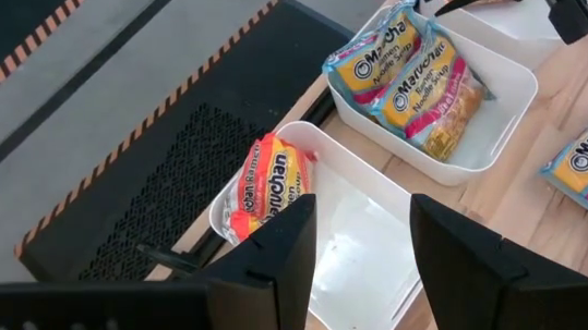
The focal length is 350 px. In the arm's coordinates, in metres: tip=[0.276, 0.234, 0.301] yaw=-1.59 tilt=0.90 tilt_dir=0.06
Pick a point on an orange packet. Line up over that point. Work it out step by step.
Orange packet: at (268, 185)
Going straight down, the gripper lands at: (369, 316)
Gap right in the image: about -0.088 m
Gap up in the image: about 0.102 m
Image right, in the arm's axes = (cos(yaw), sin(yaw)) = (cos(-1.59), sin(-1.59)) = (-0.019, -1.000)
Image up, in the arm's axes = (-sin(yaw), cos(yaw)) = (1.000, -0.019)
Move = gap right * image right + gap up * image up = -0.088 * (-0.019, -1.000) + 0.102 * (1.000, -0.019) = (0.104, 0.086) m
Goal = tip + move = (0.276, 0.234) + (0.104, 0.086) = (0.380, 0.320) m
Distance to move = sqrt(0.104^2 + 0.086^2) = 0.135 m
Lined up before moving (within 0.02 m)? 0.135 >= 0.02, so no
